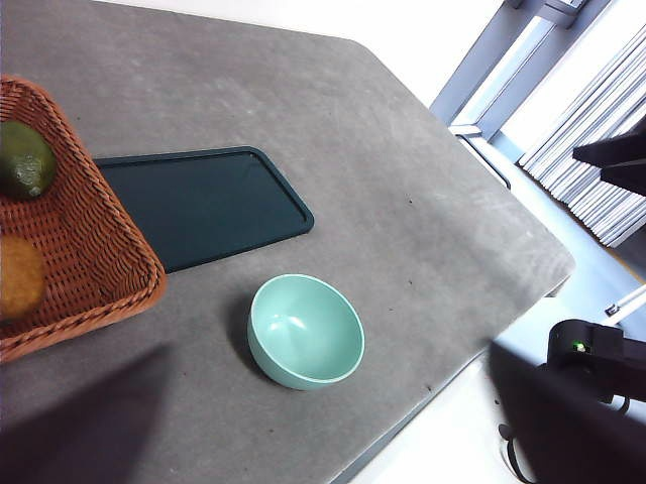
Operator: From this vantage point, how far off is the spot at (x=255, y=365) in centimetres?
Robot: 45.0 cm
Operator: From this vantage point, how far off is the spot at (x=194, y=358) in centimetres?
Robot: 42.3 cm
Operator: From this vantage point, how far off is the spot at (x=153, y=334) in centimetres?
Robot: 41.9 cm
Operator: From this vantage point, how far off is the spot at (x=298, y=402) in centimetres?
Robot: 44.5 cm
Operator: From this vantage point, how far off is the spot at (x=190, y=183) in centimetres?
Robot: 56.6 cm
Operator: From this vantage point, how far off is the spot at (x=150, y=16) in centimetres?
Robot: 78.8 cm
Operator: Distance from the spot at (x=194, y=358) to the spot at (x=153, y=334) in centimetres?
Robot: 4.3 cm
Operator: How far does the spot at (x=356, y=34) lie from the point of view of this shot in centimetres?
Robot: 124.1 cm
